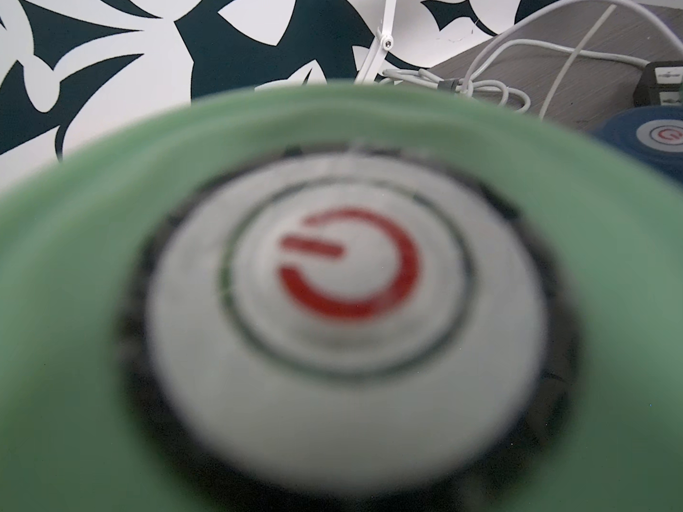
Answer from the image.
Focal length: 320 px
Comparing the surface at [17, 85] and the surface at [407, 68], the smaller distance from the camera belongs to the surface at [17, 85].
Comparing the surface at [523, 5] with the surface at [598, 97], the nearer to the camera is the surface at [598, 97].
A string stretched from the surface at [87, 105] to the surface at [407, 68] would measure 19.6 inches.
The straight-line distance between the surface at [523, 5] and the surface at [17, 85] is 31.9 inches.
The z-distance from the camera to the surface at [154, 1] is 15.3 inches.
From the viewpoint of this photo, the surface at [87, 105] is 16.2 inches away.
